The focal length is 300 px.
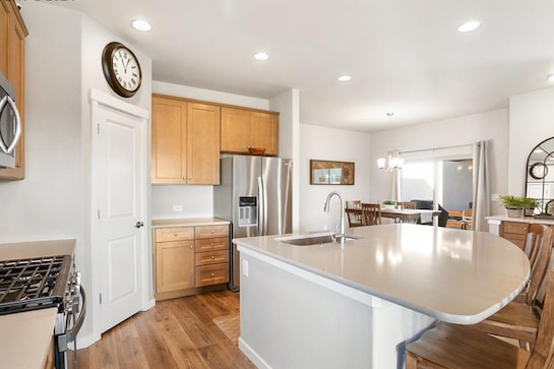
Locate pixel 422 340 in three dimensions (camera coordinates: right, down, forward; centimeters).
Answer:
(66, 71, 136)

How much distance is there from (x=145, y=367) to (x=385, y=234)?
2165 mm

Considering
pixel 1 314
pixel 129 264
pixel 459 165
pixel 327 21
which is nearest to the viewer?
pixel 1 314

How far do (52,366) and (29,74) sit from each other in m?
2.24

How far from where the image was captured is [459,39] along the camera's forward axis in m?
2.77

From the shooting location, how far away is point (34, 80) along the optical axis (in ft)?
7.57

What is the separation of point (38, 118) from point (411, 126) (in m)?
6.54

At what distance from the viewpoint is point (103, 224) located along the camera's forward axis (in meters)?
2.62

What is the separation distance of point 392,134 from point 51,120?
21.5 ft

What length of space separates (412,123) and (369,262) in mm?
5689

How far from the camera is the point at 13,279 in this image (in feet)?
4.42

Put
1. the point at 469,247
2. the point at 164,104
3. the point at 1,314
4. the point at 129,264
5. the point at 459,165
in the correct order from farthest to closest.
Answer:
the point at 459,165
the point at 164,104
the point at 129,264
the point at 469,247
the point at 1,314

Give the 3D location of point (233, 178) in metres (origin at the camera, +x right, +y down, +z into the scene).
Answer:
(-0.56, -0.08, 3.84)

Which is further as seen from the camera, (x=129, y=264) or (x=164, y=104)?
(x=164, y=104)

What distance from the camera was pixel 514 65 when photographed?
3351 millimetres

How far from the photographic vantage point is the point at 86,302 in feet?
8.01

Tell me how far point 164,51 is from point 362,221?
13.0 ft

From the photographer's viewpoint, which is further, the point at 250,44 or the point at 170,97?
the point at 170,97

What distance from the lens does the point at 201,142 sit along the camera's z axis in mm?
3958

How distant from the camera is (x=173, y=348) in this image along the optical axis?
8.14 feet

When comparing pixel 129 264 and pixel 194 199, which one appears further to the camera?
pixel 194 199

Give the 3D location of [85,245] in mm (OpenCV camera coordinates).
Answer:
(-1593, 508, 2486)

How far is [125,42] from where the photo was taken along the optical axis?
2.88 metres
